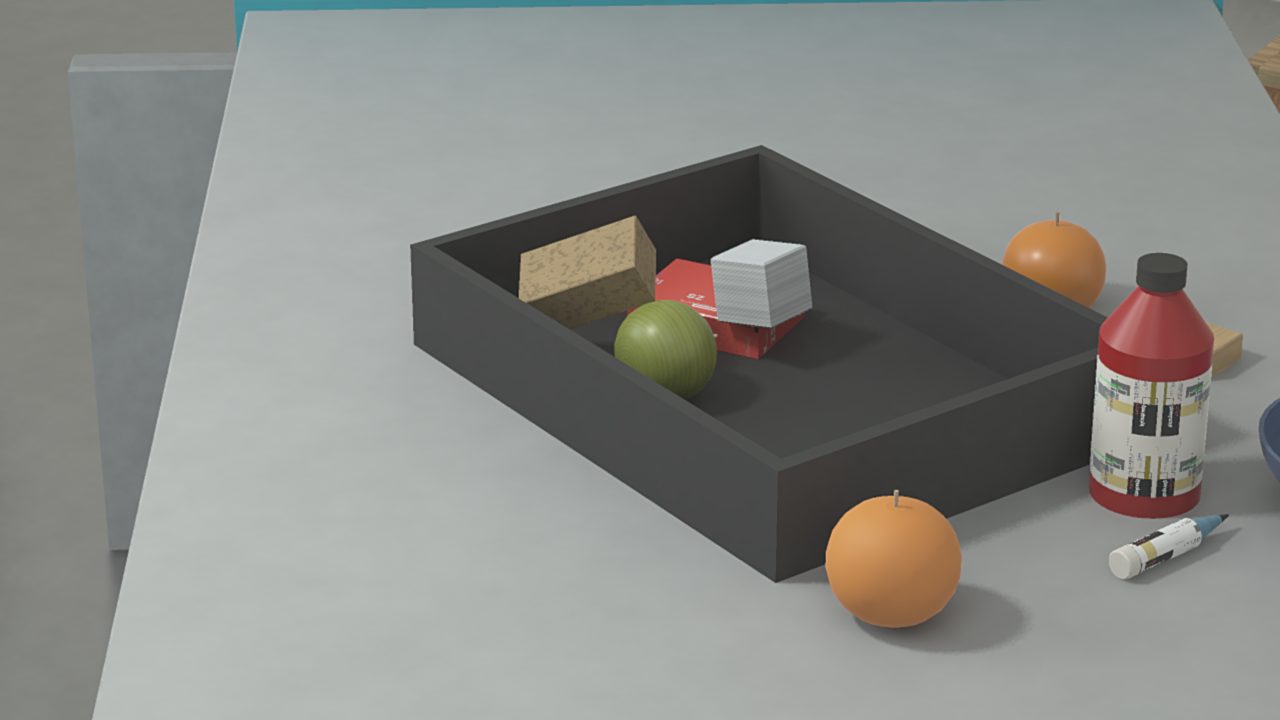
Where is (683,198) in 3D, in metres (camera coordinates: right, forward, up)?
(0.031, 2.241, 0.115)

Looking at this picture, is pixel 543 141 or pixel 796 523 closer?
pixel 796 523

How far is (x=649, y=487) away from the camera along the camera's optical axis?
1.955 metres

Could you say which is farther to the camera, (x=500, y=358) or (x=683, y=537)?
(x=500, y=358)

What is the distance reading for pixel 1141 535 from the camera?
1.918 meters

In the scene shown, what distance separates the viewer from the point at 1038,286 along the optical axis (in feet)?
6.767

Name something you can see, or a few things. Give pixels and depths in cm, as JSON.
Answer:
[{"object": "box", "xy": [591, 274], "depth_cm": 205.1}, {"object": "block", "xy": [761, 283], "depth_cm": 208.4}]

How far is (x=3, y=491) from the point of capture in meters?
3.763

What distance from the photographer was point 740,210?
89.67 inches

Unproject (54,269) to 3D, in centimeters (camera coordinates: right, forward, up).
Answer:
(-80.4, 433.6, 12.4)

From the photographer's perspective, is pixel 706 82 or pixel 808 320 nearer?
pixel 808 320

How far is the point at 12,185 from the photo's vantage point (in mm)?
4601

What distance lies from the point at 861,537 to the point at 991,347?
1.163 ft

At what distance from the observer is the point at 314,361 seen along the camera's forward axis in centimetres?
213.4

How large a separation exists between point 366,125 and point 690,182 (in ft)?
1.252

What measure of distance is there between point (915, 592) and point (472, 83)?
0.939m

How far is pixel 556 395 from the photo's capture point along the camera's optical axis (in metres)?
2.018

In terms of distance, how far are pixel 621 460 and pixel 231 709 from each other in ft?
1.116
